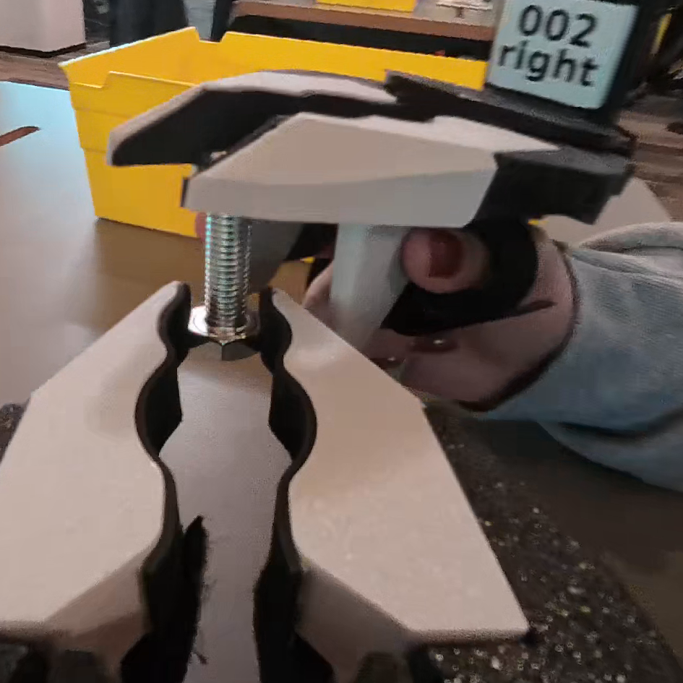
depth to the spot at pixel [658, 129] = 155.9 in
depth to the spot at pixel [22, 173] = 17.5 in
depth to the spot at pixel [682, 483] = 10.7 in
depth to the spot at pixel [476, 527] = 3.1 in
depth to the spot at pixel [419, 420] = 3.8 in
depth to the spot at pixel [397, 500] = 3.2 in
viewer distance to the spot at pixel [165, 481] = 3.0 in
